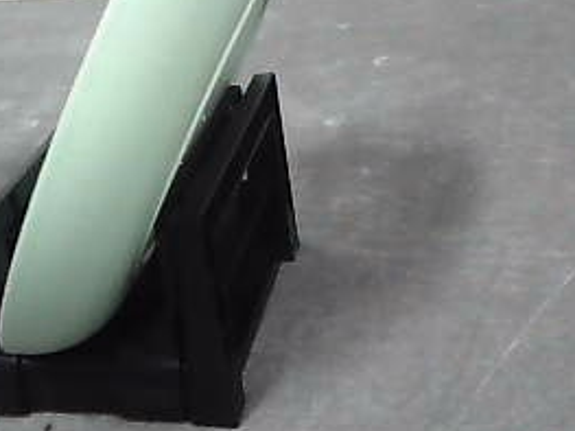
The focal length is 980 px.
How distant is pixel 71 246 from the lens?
0.256 metres

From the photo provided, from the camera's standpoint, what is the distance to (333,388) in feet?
1.105

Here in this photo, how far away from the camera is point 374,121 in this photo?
52.5cm

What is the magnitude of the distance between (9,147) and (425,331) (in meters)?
0.301

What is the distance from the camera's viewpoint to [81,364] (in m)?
0.328

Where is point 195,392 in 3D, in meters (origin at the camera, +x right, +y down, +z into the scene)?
(-0.030, 0.059, 0.323)

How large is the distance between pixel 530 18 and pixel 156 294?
38.1 centimetres

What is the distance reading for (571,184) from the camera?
439 millimetres

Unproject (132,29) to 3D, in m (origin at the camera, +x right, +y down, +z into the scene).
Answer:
(-0.037, -0.044, 0.241)

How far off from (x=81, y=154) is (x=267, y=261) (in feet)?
0.527

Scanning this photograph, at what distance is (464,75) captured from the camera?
1.847ft

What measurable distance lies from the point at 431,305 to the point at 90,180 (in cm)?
16.9

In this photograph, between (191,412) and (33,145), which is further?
(33,145)

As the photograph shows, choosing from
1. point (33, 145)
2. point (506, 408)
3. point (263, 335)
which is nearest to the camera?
point (506, 408)

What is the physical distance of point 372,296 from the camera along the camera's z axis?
38.2 centimetres

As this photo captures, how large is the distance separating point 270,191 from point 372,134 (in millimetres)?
144

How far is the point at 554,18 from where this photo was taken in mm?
620

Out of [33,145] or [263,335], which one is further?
[33,145]

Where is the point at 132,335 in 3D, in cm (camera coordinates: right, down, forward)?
(-5.2, 4.0, 32.8)

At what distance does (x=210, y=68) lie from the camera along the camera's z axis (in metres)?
0.267

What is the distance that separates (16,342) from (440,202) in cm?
21.3

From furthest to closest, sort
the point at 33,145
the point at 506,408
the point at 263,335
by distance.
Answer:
the point at 33,145 > the point at 263,335 > the point at 506,408
